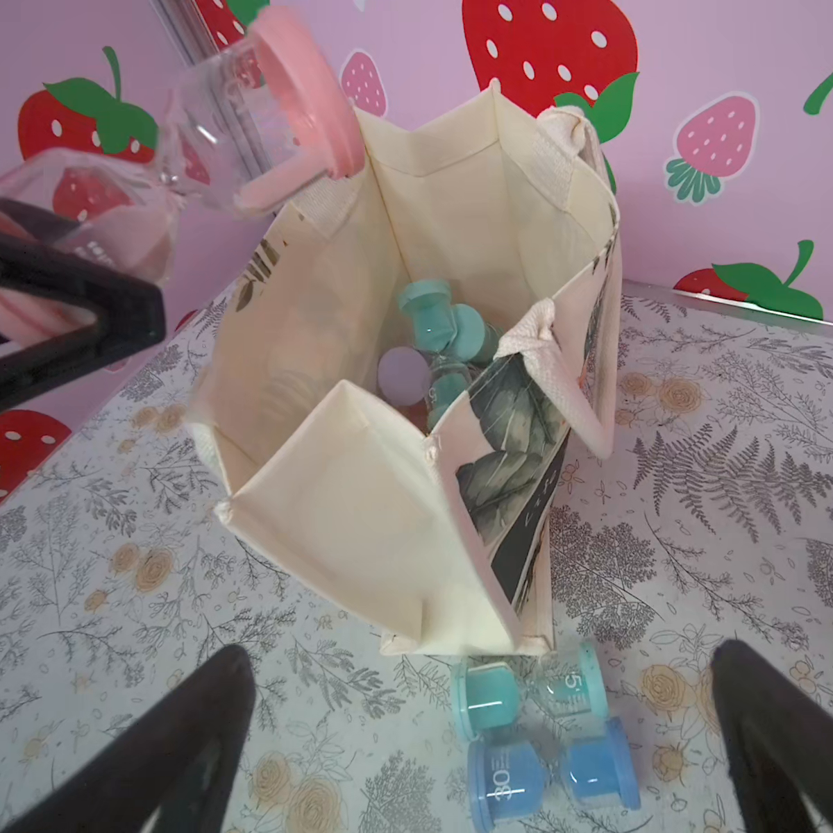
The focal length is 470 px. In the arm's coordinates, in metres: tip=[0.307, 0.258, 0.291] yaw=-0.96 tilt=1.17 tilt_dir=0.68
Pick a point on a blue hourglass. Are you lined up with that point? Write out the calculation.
Blue hourglass: pixel (548, 775)
Spot straight below the gripper: (550, 780)
Error right in the picture ≈ -0.001 m
Error up in the picture ≈ 0.002 m
Picture right, in the arm's axes = (cos(yaw), sin(yaw)) = (cos(-0.96), sin(-0.96)) = (0.574, -0.819)
Picture up, in the arm's axes = (-sin(yaw), cos(yaw)) = (0.819, 0.574)
Move = error right × picture right + error up × picture up = -0.001 × (0.574, -0.819) + 0.002 × (0.819, 0.574) = (0.001, 0.002) m
Goal = tip + move = (0.307, 0.258) + (0.001, 0.002) = (0.308, 0.260) m
Distance to move = √(0.001² + 0.002²) = 0.002 m
Lined up (within 0.02 m)? 0.002 < 0.02, so yes
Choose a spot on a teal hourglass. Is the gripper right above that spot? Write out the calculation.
Teal hourglass: pixel (523, 695)
Spot straight below the gripper: (550, 780)
Error right in the picture ≈ -0.014 m
Error up in the picture ≈ 0.046 m
Picture right, in the arm's axes = (cos(yaw), sin(yaw)) = (cos(-0.96), sin(-0.96)) = (0.574, -0.819)
Picture up, in the arm's axes = (-sin(yaw), cos(yaw)) = (0.819, 0.574)
Move = error right × picture right + error up × picture up = -0.014 × (0.574, -0.819) + 0.046 × (0.819, 0.574) = (0.030, 0.038) m
Goal = tip + move = (0.307, 0.258) + (0.030, 0.038) = (0.337, 0.296) m
Distance to move = √(0.030² + 0.038²) = 0.048 m
Lined up (within 0.02 m)? 0.048 ≥ 0.02, so no
